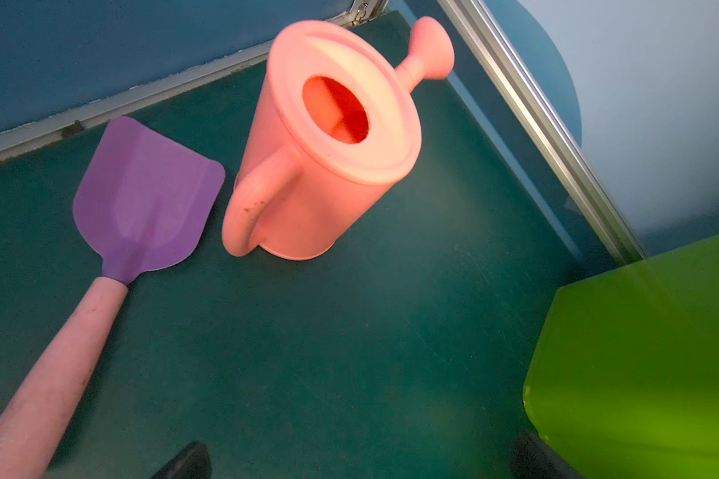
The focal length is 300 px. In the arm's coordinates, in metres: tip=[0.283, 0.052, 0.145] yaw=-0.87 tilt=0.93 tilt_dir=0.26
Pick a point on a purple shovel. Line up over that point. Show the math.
Purple shovel: at (150, 186)
Going straight down, the gripper lands at: (253, 419)
Gap right in the image ≈ -0.085 m
Gap up in the image ≈ 0.138 m
Image right, in the arm's axes = (cos(yaw), sin(yaw)) = (cos(-0.87), sin(-0.87)) = (0.645, -0.764)
Image up, in the arm's axes = (-sin(yaw), cos(yaw)) = (0.764, 0.645)
Move = gap right × image right + gap up × image up = -0.085 × (0.645, -0.764) + 0.138 × (0.764, 0.645) = (0.051, 0.154) m
Goal = tip + move = (0.283, 0.052) + (0.051, 0.154) = (0.334, 0.206) m
Distance to move = √(0.051² + 0.154²) = 0.162 m
Lined up to begin with (within 0.02 m)? 0.162 ≥ 0.02, so no
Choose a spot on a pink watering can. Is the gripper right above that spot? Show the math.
Pink watering can: at (333, 143)
Going straight down, the gripper lands at: (253, 419)
Gap right in the image ≈ -0.001 m
Gap up in the image ≈ 0.124 m
Image right, in the arm's axes = (cos(yaw), sin(yaw)) = (cos(-0.87), sin(-0.87)) = (0.645, -0.764)
Image up, in the arm's axes = (-sin(yaw), cos(yaw)) = (0.764, 0.645)
Move = gap right × image right + gap up × image up = -0.001 × (0.645, -0.764) + 0.124 × (0.764, 0.645) = (0.094, 0.081) m
Goal = tip + move = (0.283, 0.052) + (0.094, 0.081) = (0.377, 0.133) m
Distance to move = √(0.094² + 0.081²) = 0.124 m
Lined up (within 0.02 m)? 0.124 ≥ 0.02, so no
